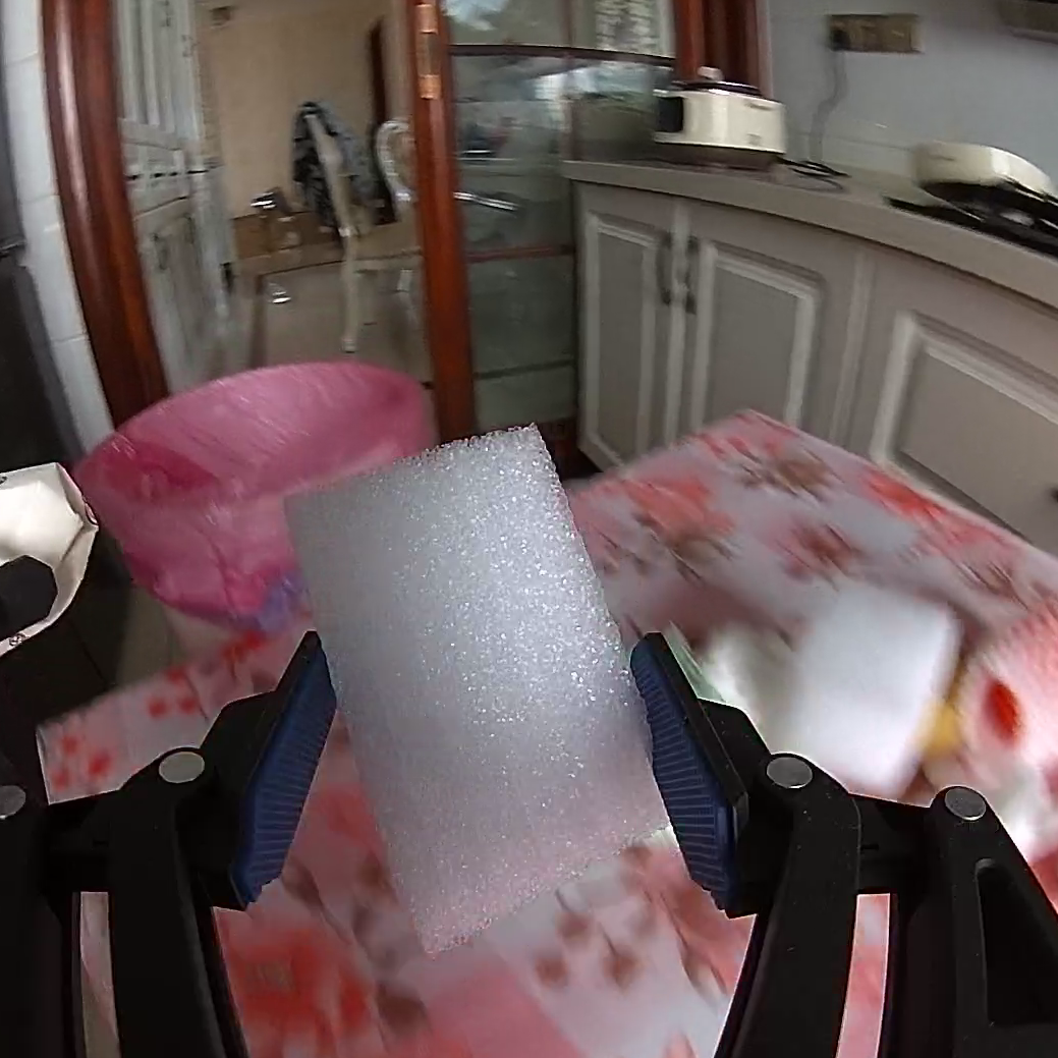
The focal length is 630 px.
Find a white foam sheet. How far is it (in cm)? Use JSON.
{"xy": [475, 687], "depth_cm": 11.2}
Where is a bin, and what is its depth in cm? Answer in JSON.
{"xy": [261, 494], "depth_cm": 32.2}
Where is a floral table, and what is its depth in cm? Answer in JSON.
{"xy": [871, 950], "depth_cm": 15.7}
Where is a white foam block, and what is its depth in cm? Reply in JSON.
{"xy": [872, 687], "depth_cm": 19.0}
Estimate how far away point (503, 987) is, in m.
0.175
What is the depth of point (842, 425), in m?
0.695
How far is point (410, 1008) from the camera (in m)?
0.168
